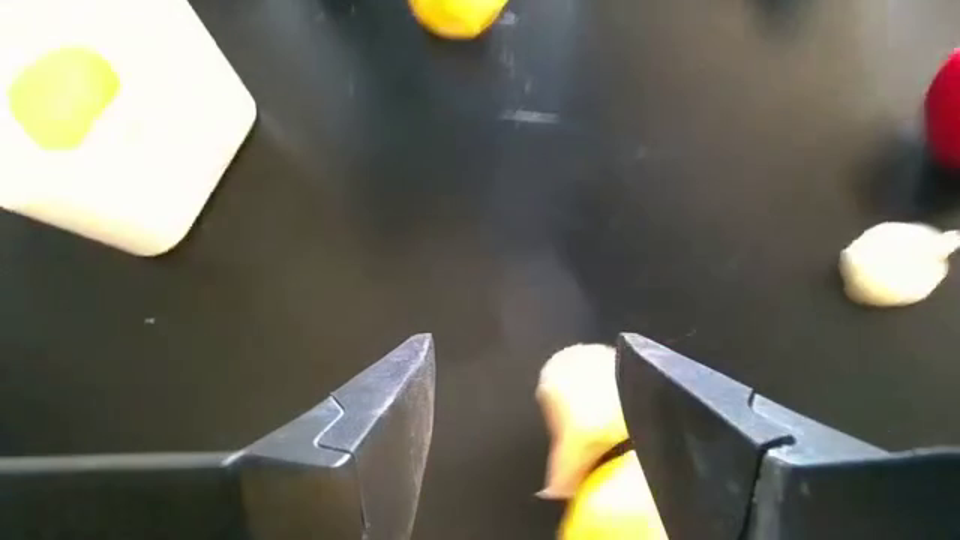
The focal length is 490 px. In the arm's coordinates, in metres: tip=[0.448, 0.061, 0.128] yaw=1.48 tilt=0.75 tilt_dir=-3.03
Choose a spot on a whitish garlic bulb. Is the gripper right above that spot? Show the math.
Whitish garlic bulb: pixel (578, 393)
Going straight down, the gripper lands at: (559, 403)
Error right in the picture ≈ 0.008 m
Error up in the picture ≈ 0.004 m
Picture right, in the arm's axes = (cos(yaw), sin(yaw)) = (cos(1.48), sin(1.48)) = (0.091, 0.996)
Picture up, in the arm's axes = (-sin(yaw), cos(yaw)) = (-0.996, 0.091)
Move = error right × picture right + error up × picture up = 0.008 × (0.091, 0.996) + 0.004 × (-0.996, 0.091) = (-0.003, 0.008) m
Goal = tip + move = (0.448, 0.061) + (-0.003, 0.008) = (0.445, 0.069) m
Distance to move = √((-0.003)² + 0.008²) = 0.009 m
Lined up (within 0.02 m)? 0.009 < 0.02, so yes
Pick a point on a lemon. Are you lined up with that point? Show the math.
Lemon: pixel (609, 503)
Going straight down, the gripper lands at: (559, 403)
Error right in the picture ≈ 0.016 m
Error up in the picture ≈ -0.037 m
Picture right, in the arm's axes = (cos(yaw), sin(yaw)) = (cos(1.48), sin(1.48)) = (0.091, 0.996)
Picture up, in the arm's axes = (-sin(yaw), cos(yaw)) = (-0.996, 0.091)
Move = error right × picture right + error up × picture up = 0.016 × (0.091, 0.996) + (-0.037) × (-0.996, 0.091) = (0.038, 0.013) m
Goal = tip + move = (0.448, 0.061) + (0.038, 0.013) = (0.486, 0.074) m
Distance to move = √(0.038² + 0.013²) = 0.040 m
Lined up (within 0.02 m)? 0.040 ≥ 0.02, so no
